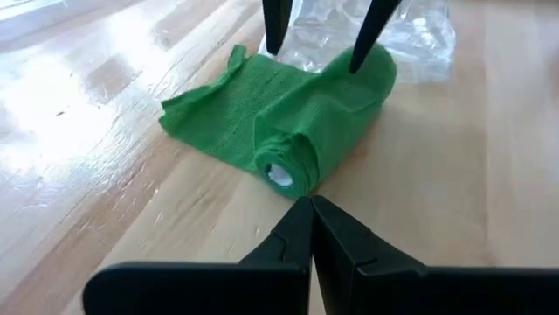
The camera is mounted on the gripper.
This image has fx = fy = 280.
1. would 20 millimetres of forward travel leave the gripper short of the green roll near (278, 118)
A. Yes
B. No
A.
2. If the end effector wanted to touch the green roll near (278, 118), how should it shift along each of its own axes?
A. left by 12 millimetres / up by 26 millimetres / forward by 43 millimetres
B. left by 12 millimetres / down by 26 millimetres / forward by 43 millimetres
A.
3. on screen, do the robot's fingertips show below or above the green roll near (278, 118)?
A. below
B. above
A.
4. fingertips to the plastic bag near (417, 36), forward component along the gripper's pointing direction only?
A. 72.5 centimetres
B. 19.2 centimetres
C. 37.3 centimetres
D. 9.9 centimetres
B.
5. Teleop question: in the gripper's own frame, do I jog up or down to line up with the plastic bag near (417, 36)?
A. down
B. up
B.
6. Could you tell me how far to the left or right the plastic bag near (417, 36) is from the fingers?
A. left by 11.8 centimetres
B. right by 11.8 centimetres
B.
